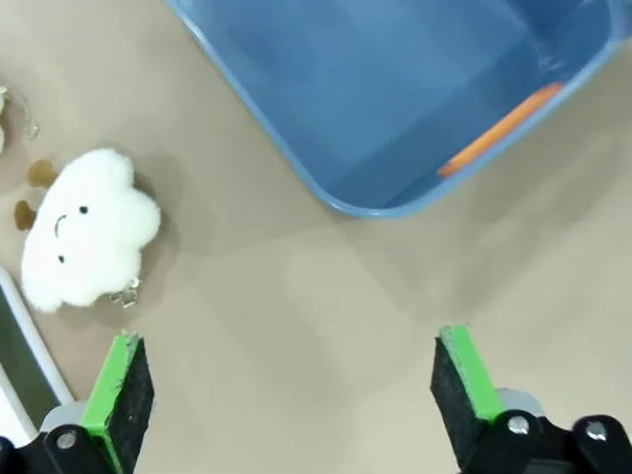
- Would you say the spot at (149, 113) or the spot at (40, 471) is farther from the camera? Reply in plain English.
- The spot at (149, 113) is further.
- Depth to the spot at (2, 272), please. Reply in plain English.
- About 30.0 cm from the camera.
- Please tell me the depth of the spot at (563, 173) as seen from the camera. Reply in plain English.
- I'd say 31.7 cm.
